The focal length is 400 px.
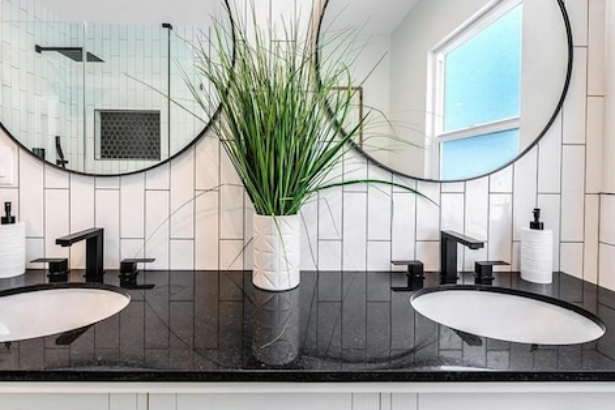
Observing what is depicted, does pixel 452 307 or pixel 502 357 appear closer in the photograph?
pixel 502 357

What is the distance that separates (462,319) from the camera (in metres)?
1.18

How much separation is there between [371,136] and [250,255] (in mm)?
526

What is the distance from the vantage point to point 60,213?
117 centimetres

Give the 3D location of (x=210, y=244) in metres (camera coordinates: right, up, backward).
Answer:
(-0.31, -0.12, -1.24)

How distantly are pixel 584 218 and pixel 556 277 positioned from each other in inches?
8.1

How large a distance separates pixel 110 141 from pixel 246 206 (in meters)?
0.46

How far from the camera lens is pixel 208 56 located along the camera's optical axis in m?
1.16

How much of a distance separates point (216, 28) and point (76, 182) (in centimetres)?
63

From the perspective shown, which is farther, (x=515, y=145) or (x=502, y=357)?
(x=515, y=145)

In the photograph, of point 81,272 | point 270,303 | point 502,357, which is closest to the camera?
point 502,357

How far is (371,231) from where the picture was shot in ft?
4.24

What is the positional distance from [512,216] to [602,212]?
0.26 m

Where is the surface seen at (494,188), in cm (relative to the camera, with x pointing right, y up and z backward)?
(57, 5, -131)

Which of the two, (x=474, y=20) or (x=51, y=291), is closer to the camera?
(x=51, y=291)

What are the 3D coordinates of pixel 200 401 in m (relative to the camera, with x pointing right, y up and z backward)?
(-0.19, -0.34, -0.69)

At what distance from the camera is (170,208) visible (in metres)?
1.21

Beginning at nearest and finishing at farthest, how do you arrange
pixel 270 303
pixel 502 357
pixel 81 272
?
1. pixel 502 357
2. pixel 270 303
3. pixel 81 272

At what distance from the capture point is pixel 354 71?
1.22 metres

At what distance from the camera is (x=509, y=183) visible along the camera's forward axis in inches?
51.9

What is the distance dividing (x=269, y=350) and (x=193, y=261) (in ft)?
1.88

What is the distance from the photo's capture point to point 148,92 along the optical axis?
116cm

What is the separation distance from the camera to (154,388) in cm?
67
